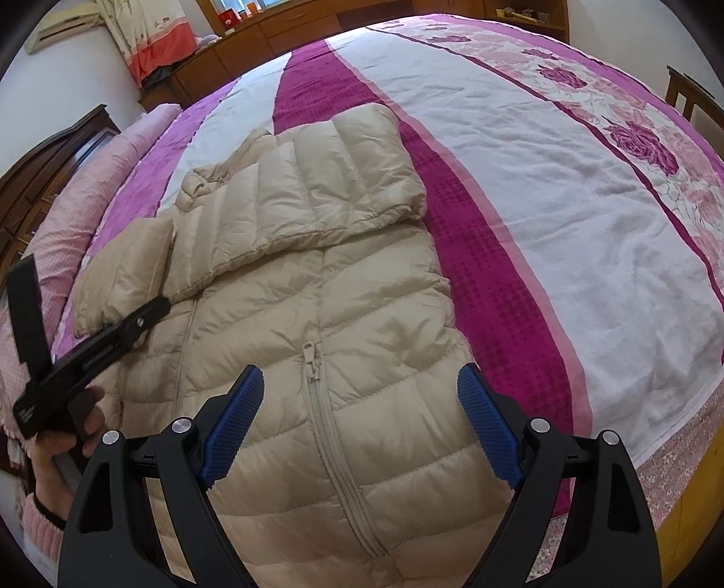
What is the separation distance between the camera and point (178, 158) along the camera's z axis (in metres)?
0.547

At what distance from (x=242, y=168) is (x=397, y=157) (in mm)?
225

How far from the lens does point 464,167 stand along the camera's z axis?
0.225m

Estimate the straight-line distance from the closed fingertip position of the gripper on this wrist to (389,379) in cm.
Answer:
2.2

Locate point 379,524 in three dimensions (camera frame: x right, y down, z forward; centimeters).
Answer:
(1.1, 12.5, 11.4)

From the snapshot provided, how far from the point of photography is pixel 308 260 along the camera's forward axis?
0.204 metres

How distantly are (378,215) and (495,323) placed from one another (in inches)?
4.21

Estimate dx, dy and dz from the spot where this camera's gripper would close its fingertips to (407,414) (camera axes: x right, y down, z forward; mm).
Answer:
(23, 23, 1)

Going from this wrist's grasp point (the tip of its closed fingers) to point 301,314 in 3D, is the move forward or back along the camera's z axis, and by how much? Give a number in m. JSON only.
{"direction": "forward", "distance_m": 0.052}

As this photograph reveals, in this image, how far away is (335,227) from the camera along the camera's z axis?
20.2cm

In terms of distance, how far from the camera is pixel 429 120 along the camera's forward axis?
0.915 ft

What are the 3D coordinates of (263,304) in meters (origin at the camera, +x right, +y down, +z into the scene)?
(-0.071, 0.007, 0.196)

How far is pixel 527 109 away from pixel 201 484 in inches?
16.72

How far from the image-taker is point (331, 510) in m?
0.122

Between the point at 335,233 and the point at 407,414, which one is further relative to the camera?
the point at 335,233

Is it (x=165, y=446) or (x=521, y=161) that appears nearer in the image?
(x=165, y=446)

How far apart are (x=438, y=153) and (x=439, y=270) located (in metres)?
0.145

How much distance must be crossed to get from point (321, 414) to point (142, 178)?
0.935 meters

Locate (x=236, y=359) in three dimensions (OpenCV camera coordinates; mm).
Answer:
(-85, 44, 176)

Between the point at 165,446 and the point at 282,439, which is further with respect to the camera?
the point at 282,439

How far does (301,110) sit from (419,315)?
44.7cm

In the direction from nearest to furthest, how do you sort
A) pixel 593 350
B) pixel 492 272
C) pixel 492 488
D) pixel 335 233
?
pixel 492 488
pixel 593 350
pixel 492 272
pixel 335 233

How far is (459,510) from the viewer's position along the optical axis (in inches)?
4.05

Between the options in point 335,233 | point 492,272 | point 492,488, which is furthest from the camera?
point 335,233

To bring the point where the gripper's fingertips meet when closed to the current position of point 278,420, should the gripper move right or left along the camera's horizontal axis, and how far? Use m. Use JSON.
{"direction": "left", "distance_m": 0.048}

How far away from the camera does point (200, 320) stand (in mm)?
213

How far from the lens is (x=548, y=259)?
163mm
